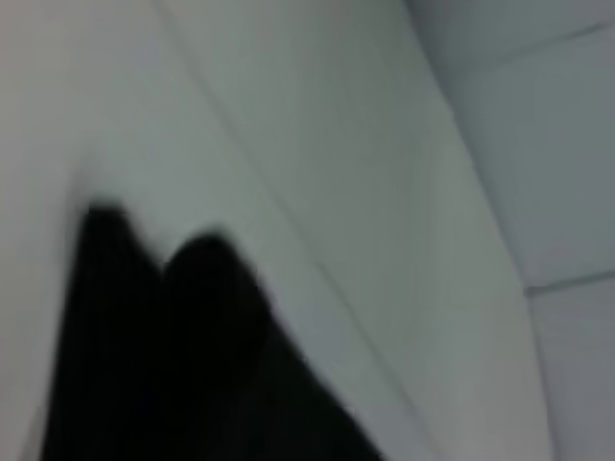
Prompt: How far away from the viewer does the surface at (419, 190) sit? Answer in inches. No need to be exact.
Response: 32

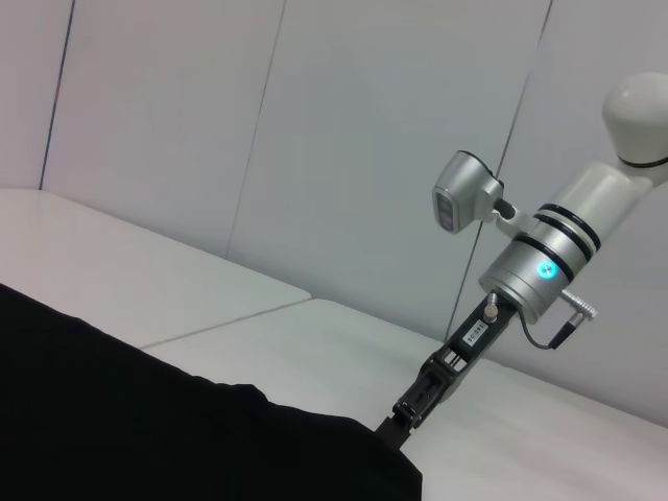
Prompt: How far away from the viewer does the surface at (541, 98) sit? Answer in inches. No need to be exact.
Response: 32

